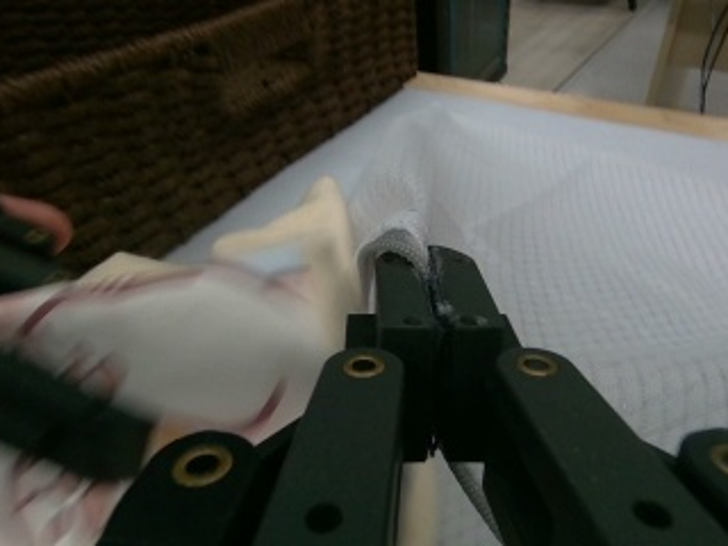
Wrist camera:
(1) Depth estimate for the bag at (649, 260), please. Measure in inches. A rough figure will do.
Solution: Approx. 10 in.
(2) distance from camera to the point at (78, 360) (inches)? A rough figure will do.
Solution: Approx. 4 in.
(3) distance camera the point at (46, 292)
Measure in inches. A rough figure will do.
Solution: Approx. 4 in.
(4) From where the camera stands, is the point at (585, 69) or the point at (660, 376) closer?
Solution: The point at (660, 376).
(5) From where the camera sits, does the point at (510, 105) lie nearer than the point at (362, 417)? Write 1 for yes and 0 for no.
Solution: 0
(6) At what distance from the camera does the point at (485, 126) appear (inches)? A rough figure will do.
Solution: Approx. 15 in.
